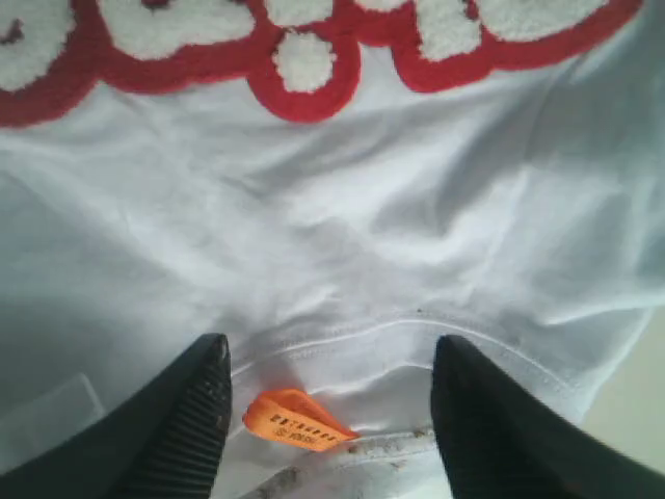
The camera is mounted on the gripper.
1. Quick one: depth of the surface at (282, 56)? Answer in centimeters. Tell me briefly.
Close to 16 cm.
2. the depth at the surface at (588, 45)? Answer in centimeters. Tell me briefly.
19 cm from the camera.
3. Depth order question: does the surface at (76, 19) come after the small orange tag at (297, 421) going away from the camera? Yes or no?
No.
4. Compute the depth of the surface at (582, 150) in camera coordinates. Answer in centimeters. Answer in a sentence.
I'd say 20 cm.
